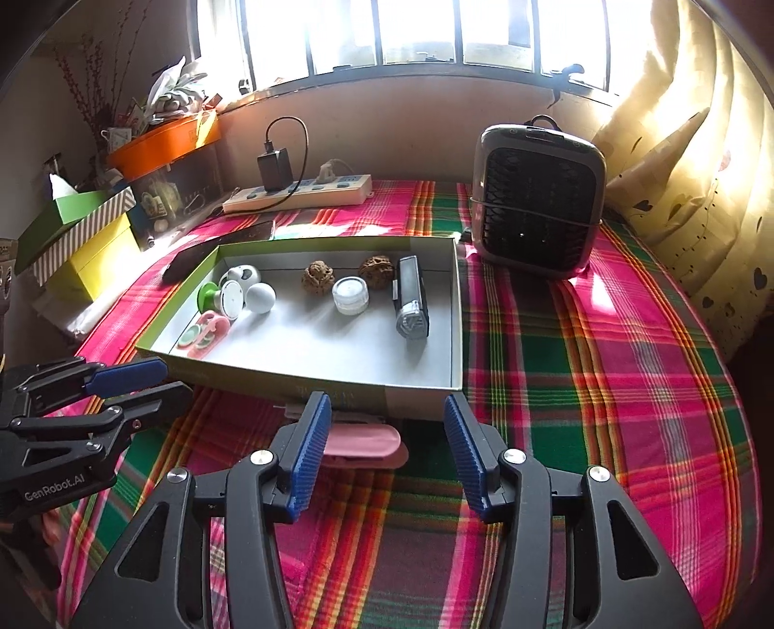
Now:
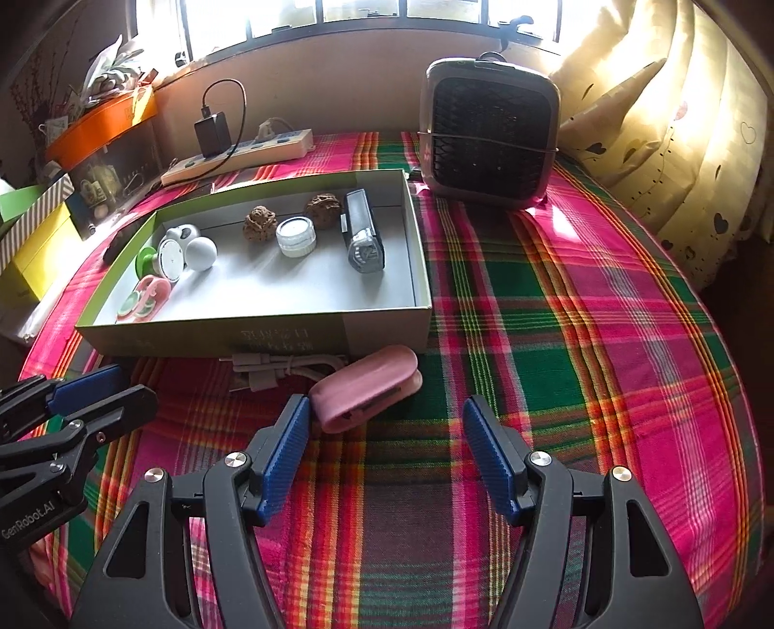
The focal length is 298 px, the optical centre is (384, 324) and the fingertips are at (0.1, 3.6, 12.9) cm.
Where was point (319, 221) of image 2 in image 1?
[372, 282]
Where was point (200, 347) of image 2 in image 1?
[255, 390]
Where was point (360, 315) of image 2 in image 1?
[400, 390]
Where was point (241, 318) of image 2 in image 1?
[297, 377]
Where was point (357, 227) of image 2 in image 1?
[407, 296]
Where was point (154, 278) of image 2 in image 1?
[215, 315]
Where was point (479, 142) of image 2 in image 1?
[526, 214]
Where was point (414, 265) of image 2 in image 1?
[455, 338]
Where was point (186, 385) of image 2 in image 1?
[239, 419]
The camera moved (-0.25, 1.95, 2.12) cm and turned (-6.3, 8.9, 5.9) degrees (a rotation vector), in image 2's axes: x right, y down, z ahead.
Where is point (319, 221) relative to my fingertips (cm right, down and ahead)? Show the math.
Match in image 1: (372, 282)
Lens distortion: too large to triangulate
Depth ≈ 20.3 cm
Right of the camera ≈ -4.7 cm
Down from the camera ≈ -7.4 cm
From the fingertips = (right, down, depth) − fingertips = (-4.7, -7.4, 20.3) − (0.1, 3.6, 12.9) = (-4.8, -11.0, 7.4) cm
Would closing now pinch that exact spot? no
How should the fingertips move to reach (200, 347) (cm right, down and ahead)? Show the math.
Match in image 1: (255, 390)
Lens distortion: too large to triangulate
Depth ≈ 13.7 cm
Right of the camera ≈ -9.9 cm
Down from the camera ≈ 1.2 cm
From the fingertips = (right, down, depth) − fingertips = (-9.9, 1.2, 13.7) − (0.1, 3.6, 12.9) = (-10.0, -2.4, 0.8) cm
Would closing now pinch that exact spot? no
